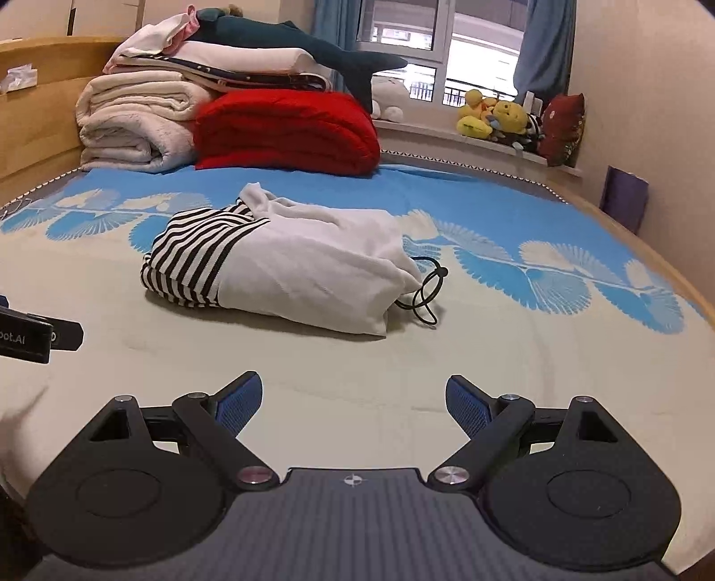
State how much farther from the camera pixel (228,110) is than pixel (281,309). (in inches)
Approximately 19.7 in.

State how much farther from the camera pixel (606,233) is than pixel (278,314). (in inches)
Approximately 21.2 in.

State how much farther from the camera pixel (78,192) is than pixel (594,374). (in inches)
Approximately 15.7 in.

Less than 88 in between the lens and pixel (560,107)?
Yes.

